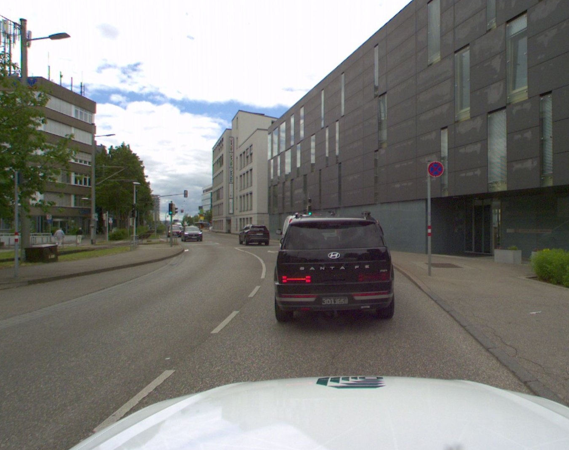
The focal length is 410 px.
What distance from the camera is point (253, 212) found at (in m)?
58.8

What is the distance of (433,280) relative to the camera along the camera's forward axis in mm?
9633

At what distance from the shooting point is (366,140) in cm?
2552

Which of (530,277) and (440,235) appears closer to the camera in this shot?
(530,277)

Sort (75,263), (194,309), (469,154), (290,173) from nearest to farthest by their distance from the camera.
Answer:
(194,309) → (469,154) → (75,263) → (290,173)

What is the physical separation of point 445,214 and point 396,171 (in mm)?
3790

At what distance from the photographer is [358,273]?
18.5 ft

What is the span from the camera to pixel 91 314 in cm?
810

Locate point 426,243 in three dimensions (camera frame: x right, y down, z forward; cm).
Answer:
(720, 93, 1968)

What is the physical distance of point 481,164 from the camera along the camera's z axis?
15771 millimetres

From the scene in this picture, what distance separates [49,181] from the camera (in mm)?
15357

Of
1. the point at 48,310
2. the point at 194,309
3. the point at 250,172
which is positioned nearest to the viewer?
the point at 194,309

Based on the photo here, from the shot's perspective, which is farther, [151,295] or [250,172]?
[250,172]

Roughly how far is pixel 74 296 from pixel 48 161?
4963 mm

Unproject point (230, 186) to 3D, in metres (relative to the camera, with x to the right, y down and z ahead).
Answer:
(-9.04, -6.73, 74.50)

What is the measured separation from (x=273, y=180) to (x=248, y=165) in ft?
50.7

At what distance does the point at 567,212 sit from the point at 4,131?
19.8 meters

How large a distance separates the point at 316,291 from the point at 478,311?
9.16 ft

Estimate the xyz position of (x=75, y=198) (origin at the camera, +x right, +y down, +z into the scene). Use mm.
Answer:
(-30720, -4002, 66902)

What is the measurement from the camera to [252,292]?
9632 mm

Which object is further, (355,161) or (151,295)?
(355,161)

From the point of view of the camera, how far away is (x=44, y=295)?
10.7 meters

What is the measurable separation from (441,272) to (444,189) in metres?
8.63
